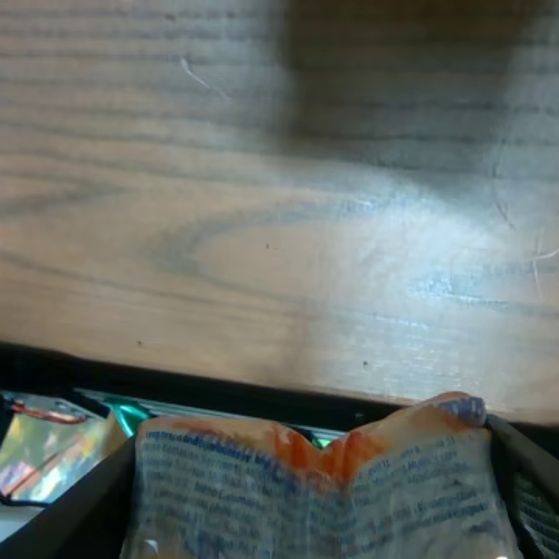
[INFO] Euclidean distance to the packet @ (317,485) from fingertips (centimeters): 1.3
